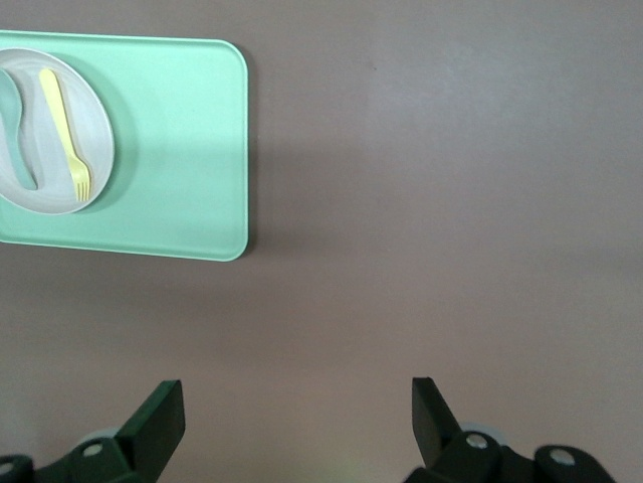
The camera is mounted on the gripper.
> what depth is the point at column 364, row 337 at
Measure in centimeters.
53.9 centimeters
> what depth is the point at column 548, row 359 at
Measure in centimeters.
52.2 centimeters
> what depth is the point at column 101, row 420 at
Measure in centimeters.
63.5 centimeters
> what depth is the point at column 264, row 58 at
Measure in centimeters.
44.4 centimeters
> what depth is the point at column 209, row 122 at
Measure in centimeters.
46.9 centimeters
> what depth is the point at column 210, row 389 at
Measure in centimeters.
59.3 centimeters
